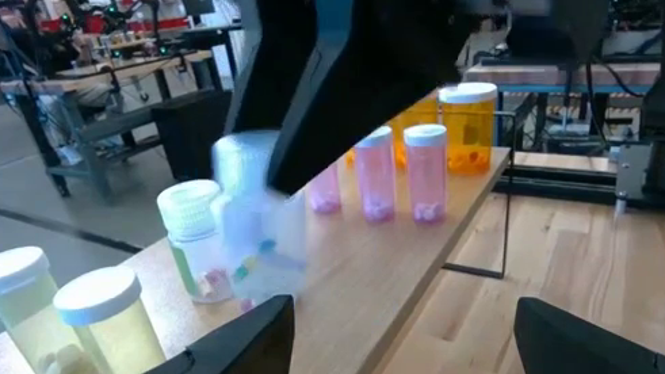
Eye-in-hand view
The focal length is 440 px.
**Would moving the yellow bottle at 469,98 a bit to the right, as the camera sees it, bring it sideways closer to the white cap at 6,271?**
no

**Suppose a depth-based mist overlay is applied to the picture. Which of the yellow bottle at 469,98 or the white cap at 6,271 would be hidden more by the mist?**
the yellow bottle

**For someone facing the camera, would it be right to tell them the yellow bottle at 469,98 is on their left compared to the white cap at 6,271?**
yes

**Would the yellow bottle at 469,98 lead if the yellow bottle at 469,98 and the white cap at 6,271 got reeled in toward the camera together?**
no

